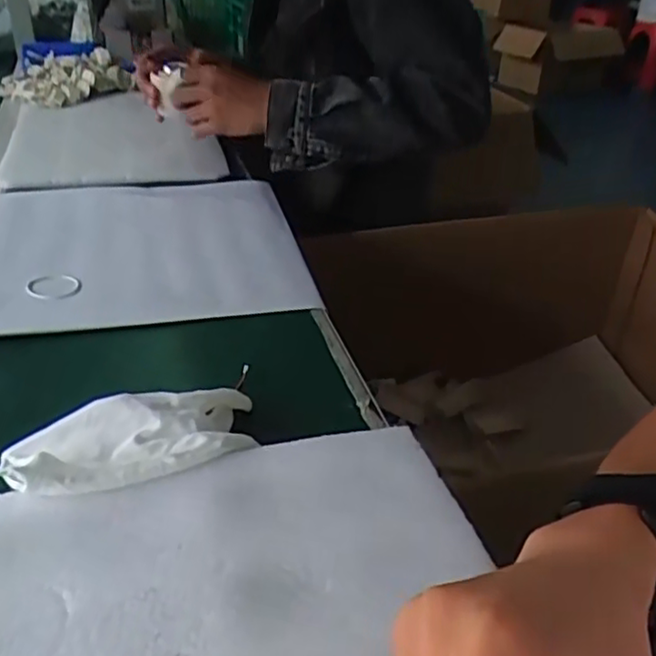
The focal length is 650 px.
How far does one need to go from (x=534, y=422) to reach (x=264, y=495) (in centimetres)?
76.6

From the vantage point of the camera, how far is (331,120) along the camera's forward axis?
0.789m

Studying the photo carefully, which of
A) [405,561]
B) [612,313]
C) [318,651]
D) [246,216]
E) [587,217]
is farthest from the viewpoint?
[612,313]

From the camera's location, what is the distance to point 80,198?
0.758 metres

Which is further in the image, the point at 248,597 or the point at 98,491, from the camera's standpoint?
the point at 98,491

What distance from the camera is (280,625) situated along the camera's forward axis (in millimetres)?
302

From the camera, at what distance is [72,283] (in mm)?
596

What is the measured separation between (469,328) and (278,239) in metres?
0.486

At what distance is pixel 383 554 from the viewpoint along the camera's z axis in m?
0.341

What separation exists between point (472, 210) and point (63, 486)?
1.441 meters

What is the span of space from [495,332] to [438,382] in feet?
0.437

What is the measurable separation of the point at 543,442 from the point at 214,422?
2.377 ft

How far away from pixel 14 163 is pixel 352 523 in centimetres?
73.4

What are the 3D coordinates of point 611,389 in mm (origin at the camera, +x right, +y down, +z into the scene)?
(478, 103, 1092)

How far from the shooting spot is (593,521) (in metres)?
0.286

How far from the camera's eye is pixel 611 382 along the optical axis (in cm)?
110.0

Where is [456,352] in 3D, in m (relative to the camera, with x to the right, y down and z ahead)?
(0.226, 0.044, 1.141)

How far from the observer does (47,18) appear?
1.479 metres

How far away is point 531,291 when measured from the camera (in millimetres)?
1061

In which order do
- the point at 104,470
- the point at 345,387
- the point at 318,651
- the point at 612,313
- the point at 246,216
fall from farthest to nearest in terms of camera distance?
the point at 612,313 → the point at 246,216 → the point at 345,387 → the point at 104,470 → the point at 318,651

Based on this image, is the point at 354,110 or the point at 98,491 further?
the point at 354,110

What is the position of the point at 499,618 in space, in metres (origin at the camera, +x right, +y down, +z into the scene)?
(0.052, 0.089, 0.199)

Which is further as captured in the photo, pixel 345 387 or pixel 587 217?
pixel 587 217
